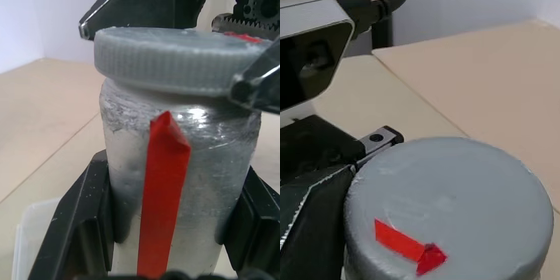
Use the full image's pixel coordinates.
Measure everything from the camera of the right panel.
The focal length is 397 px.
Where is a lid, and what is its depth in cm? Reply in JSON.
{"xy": [451, 216], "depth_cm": 8.8}
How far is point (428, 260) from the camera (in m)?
0.079
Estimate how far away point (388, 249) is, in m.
0.081
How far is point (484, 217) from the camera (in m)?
0.089
